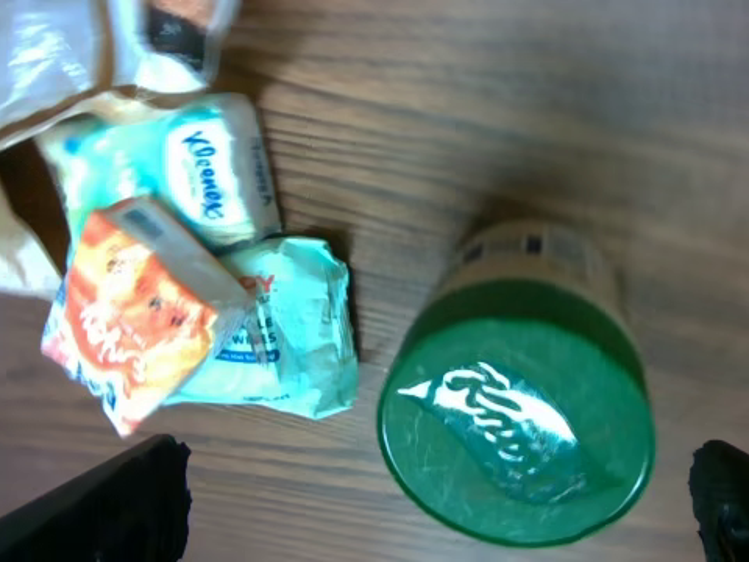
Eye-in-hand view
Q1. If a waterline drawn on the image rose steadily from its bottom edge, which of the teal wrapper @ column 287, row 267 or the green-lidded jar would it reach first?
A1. the green-lidded jar

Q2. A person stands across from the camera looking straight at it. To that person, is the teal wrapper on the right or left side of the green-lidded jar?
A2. right

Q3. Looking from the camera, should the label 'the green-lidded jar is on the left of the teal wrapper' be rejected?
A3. yes

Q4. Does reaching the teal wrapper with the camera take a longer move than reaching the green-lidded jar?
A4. yes

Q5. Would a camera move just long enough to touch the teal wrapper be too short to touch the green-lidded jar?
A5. no

